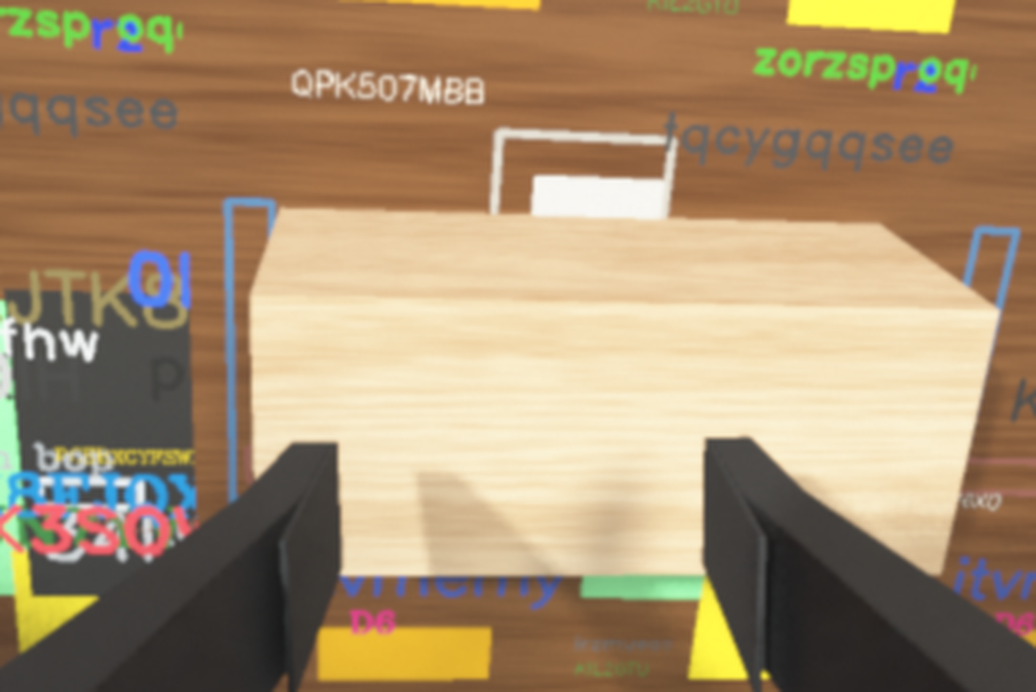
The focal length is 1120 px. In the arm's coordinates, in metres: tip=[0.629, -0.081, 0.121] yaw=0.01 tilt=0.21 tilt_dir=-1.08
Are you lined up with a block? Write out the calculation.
Block: at (608, 381)
Going straight down, the gripper lands at: (499, 398)
Gap right in the image ≈ 0.018 m
Gap up in the image ≈ 0.002 m
Image right, in the arm's axes = (cos(yaw), sin(yaw)) = (cos(0.01), sin(0.01)) = (1.000, 0.010)
Image up, in the arm's axes = (-sin(yaw), cos(yaw)) = (-0.010, 1.000)
Move = gap right · image right + gap up · image up = 0.018 · (1.000, 0.010) + 0.002 · (-0.010, 1.000) = (0.018, 0.002) m
New position = tip + move = (0.629, -0.081) + (0.018, 0.002) = (0.647, -0.079) m
Distance to move = √(0.018² + 0.002²) = 0.018 m
Lined up (within 0.02 m)? 0.018 < 0.02, so yes
